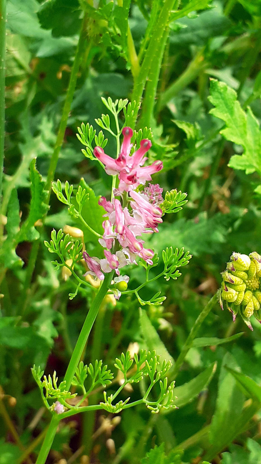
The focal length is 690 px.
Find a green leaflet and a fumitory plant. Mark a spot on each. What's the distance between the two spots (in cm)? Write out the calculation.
Green leaflet: pixel (34, 205), depth ≈ 16.8 cm
Fumitory plant: pixel (118, 254), depth ≈ 14.3 cm
Offset in the image plane ≈ 2.4 cm
Depth offset = 16.8 - 14.3 = 2.5 cm
Distance = sqrt(offset in the image plane^2 + depth offset^2) = sqrt(2.4^2 + 2.5^2) = 3.5 cm
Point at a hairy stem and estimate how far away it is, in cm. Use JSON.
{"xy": [67, 105], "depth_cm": 18.7}
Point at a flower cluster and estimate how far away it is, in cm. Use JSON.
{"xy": [127, 209], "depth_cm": 14.1}
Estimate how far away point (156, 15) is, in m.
0.176
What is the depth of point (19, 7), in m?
0.231
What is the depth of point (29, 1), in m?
0.234
